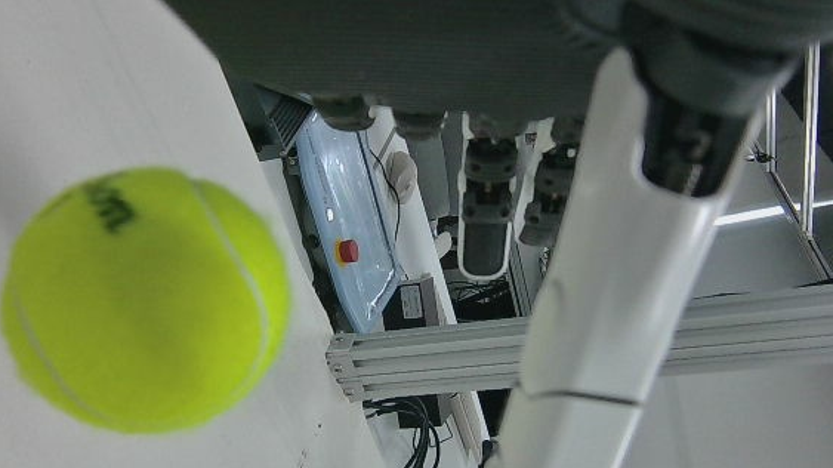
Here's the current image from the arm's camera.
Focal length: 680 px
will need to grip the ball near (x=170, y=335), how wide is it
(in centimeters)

9.1cm

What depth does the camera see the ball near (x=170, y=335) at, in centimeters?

21.1cm

